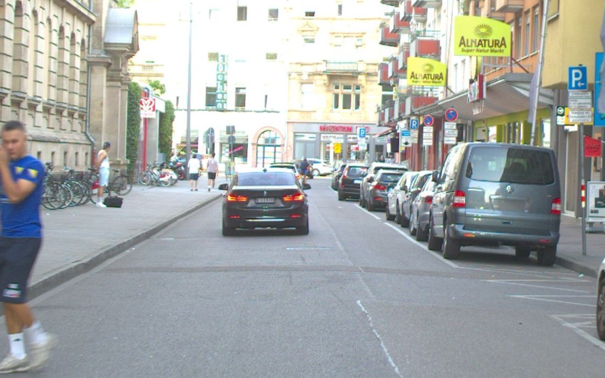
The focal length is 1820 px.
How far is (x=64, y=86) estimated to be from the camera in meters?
59.8

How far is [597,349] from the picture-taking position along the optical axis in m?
15.4

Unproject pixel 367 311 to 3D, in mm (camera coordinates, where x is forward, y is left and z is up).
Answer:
(17996, -644, -1204)

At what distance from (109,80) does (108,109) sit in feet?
3.64

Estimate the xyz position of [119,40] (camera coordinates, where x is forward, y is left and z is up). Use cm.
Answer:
(7110, 712, 576)

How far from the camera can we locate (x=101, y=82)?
7034 centimetres

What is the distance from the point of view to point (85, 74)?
64.4 meters

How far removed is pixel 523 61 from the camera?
57152 millimetres

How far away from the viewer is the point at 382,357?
45.9 feet

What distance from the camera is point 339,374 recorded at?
509 inches

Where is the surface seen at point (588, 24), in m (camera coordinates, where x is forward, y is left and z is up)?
(43.56, -6.86, 3.92)

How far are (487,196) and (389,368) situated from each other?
54.9 ft

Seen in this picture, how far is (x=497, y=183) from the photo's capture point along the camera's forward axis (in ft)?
97.4

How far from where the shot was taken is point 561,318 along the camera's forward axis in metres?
18.3
